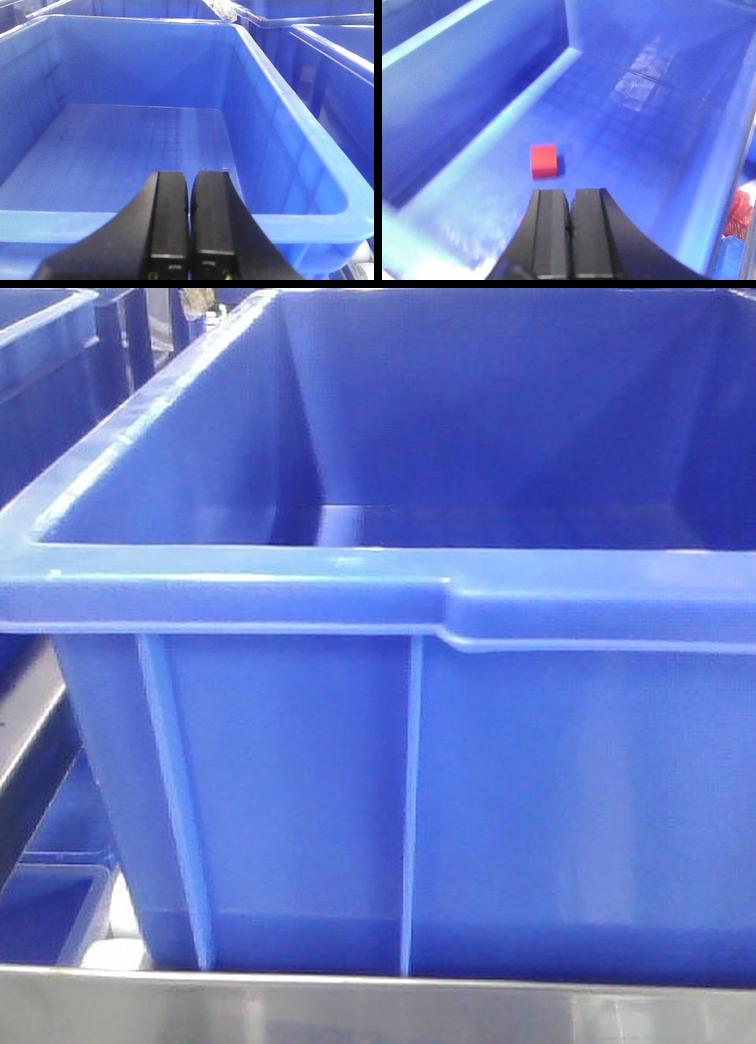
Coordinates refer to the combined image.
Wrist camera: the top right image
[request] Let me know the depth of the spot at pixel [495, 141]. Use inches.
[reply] 17.9 in
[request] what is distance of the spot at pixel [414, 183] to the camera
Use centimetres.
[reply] 40.2 cm
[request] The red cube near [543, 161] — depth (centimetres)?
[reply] 39.7 cm
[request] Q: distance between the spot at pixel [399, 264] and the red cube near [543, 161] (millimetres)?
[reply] 216 mm
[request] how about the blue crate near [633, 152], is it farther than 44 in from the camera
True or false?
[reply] false
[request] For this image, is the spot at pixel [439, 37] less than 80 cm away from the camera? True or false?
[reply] true
